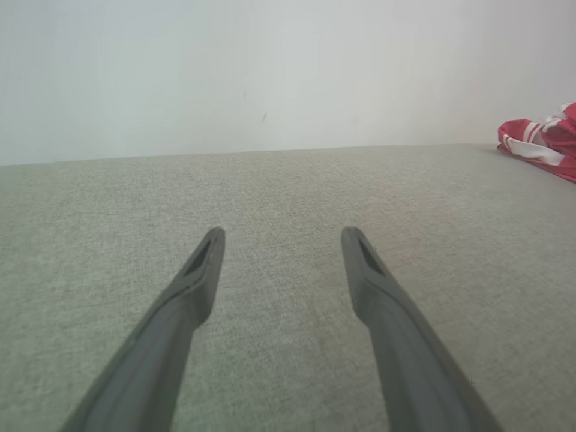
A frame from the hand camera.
How far is the surface at 572,269 from me, looking through this camera?
roughly 18.3 cm
Give me the range from the camera to the surface at 558,32.
roughly 66.4 cm
How much distance separates the camera from the pale wall @ 195,78?
roughly 41.2 cm
